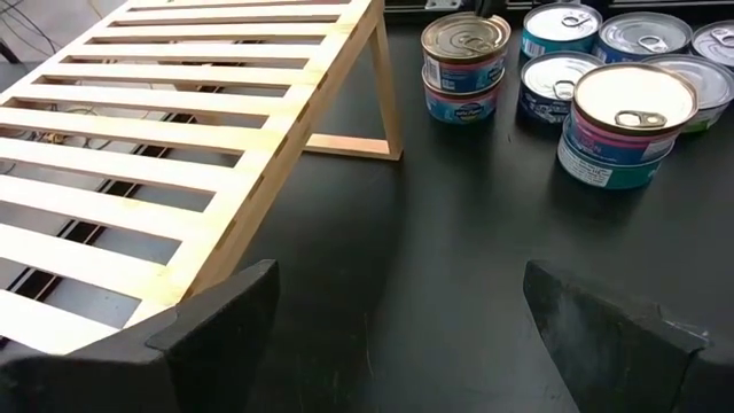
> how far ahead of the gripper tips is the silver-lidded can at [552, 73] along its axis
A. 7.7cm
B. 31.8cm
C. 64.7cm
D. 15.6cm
B. 31.8cm
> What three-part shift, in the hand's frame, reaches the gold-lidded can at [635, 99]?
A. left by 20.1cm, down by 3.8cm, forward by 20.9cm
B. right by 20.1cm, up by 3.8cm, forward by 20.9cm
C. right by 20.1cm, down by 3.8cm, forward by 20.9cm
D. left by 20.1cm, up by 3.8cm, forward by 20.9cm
B. right by 20.1cm, up by 3.8cm, forward by 20.9cm
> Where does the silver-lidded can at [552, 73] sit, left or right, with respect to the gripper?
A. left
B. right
B. right
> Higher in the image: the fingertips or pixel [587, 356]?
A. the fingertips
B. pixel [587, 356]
A. the fingertips
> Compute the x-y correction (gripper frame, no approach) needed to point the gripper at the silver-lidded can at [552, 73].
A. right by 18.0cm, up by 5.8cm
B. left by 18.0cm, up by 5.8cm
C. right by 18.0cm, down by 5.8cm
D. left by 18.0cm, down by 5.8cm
A. right by 18.0cm, up by 5.8cm
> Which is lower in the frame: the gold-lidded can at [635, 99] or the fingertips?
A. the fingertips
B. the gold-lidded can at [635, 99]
A. the fingertips
